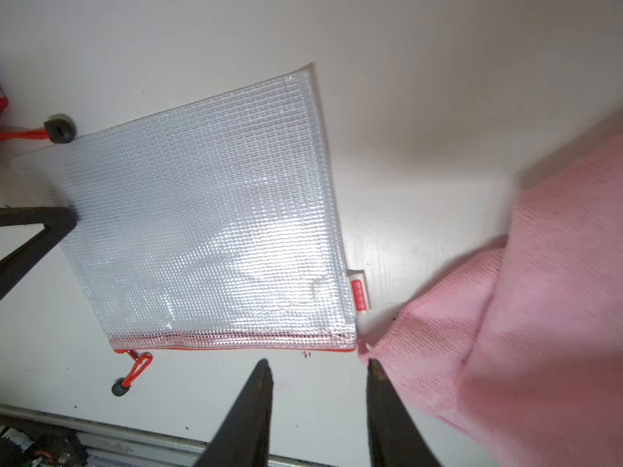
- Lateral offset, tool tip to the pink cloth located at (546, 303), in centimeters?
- 11.8 centimeters to the right.
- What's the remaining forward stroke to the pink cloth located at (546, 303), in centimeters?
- 4.2 centimeters.
